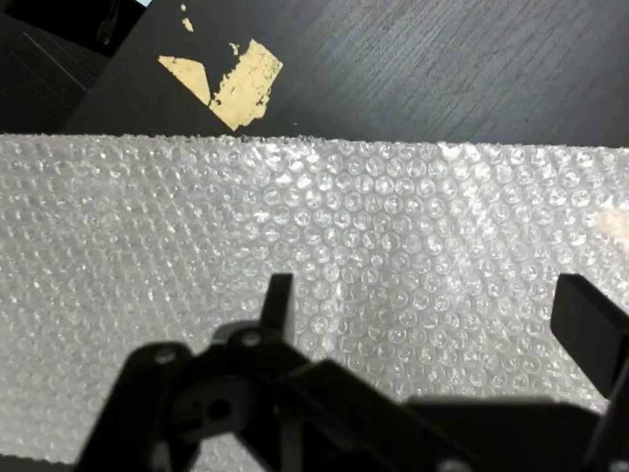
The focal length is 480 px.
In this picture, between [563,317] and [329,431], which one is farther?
[563,317]

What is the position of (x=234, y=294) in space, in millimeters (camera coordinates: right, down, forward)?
(-49, 36, 297)

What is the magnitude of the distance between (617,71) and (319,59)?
16.3cm

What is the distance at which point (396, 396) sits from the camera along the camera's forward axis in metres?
0.284

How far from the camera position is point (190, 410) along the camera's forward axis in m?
0.111

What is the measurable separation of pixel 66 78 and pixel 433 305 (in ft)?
4.067

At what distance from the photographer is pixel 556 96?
259 millimetres

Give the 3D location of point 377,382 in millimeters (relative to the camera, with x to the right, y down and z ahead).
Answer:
(37, 87, 284)

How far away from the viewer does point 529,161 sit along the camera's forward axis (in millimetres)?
261

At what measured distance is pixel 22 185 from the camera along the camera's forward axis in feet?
1.000

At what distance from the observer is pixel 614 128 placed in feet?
0.838

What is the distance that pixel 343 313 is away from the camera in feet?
0.939

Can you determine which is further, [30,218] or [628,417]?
[30,218]

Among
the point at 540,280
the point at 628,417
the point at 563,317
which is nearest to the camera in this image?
the point at 628,417

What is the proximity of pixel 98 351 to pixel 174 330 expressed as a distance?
0.169 feet

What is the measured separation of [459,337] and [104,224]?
22.4 centimetres

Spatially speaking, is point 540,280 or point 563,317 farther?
point 540,280

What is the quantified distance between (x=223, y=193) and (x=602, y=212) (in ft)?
0.703

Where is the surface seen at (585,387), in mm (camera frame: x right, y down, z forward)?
(152, 85, 264)

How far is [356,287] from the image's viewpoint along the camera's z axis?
0.285 m

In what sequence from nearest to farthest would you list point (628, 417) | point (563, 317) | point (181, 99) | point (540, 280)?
1. point (628, 417)
2. point (563, 317)
3. point (540, 280)
4. point (181, 99)

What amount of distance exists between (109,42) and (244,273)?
482 mm

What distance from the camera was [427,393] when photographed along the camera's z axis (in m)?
0.280
